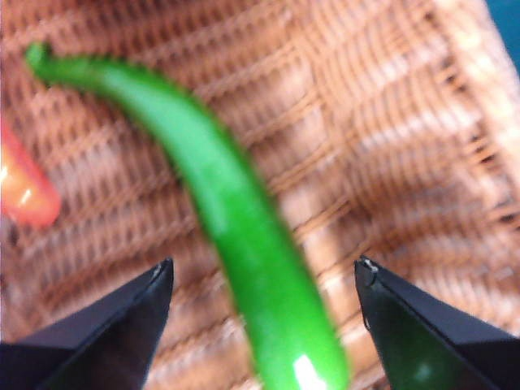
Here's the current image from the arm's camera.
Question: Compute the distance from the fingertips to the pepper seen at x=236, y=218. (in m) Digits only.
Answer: 0.025

